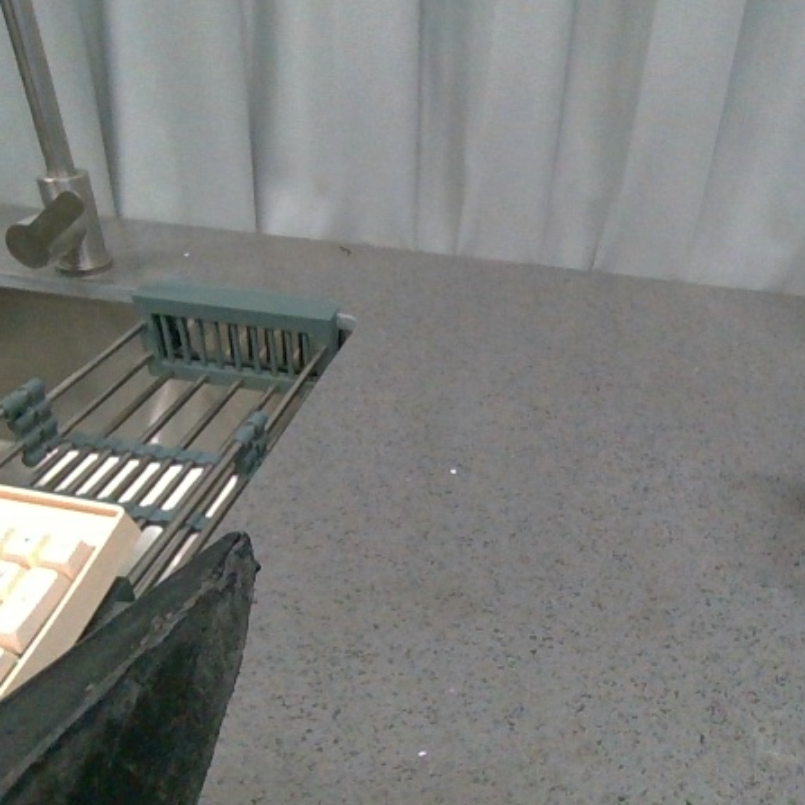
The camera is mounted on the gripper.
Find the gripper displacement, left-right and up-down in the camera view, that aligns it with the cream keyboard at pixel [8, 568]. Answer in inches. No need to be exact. 9 inches to the left, 6 inches down
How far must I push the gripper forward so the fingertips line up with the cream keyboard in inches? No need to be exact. 6 inches
